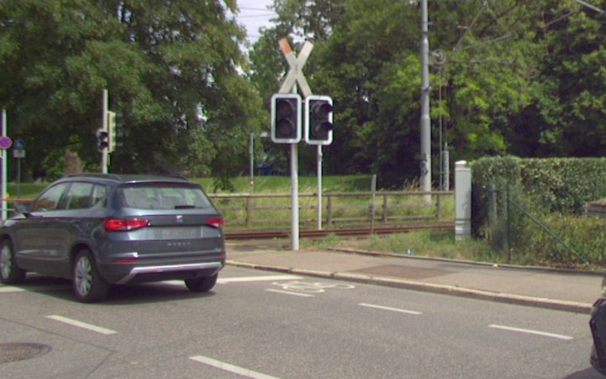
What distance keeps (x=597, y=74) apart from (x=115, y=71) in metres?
25.7

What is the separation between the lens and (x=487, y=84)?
3241cm

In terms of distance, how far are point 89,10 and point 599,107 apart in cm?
2492

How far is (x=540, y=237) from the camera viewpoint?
39.9ft

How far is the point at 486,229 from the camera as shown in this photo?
14167 mm

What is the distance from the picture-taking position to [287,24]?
7363 cm

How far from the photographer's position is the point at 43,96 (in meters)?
30.8

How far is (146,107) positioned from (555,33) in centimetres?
2694

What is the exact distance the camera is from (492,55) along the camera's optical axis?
1322 inches

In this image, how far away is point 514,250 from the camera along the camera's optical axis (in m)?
12.4

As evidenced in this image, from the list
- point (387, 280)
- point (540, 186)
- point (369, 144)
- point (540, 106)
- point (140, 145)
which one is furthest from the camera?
point (369, 144)

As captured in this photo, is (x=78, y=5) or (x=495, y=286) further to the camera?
(x=78, y=5)

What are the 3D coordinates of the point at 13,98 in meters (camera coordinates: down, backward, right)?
(-3.81, -34.52, -12.19)

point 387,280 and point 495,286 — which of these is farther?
point 387,280

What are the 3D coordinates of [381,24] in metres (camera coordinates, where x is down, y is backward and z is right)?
(-7.82, -36.28, 3.85)

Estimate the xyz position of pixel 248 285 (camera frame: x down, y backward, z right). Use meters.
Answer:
(1.38, -11.49, -0.76)

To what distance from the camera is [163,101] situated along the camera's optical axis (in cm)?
3150

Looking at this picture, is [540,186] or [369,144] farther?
[369,144]

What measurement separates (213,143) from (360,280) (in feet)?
73.3

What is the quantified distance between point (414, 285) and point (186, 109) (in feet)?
71.7

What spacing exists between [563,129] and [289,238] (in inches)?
1024

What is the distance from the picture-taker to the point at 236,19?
3302cm

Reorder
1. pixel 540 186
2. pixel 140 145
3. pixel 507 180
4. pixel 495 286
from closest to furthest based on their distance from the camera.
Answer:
pixel 495 286, pixel 507 180, pixel 540 186, pixel 140 145
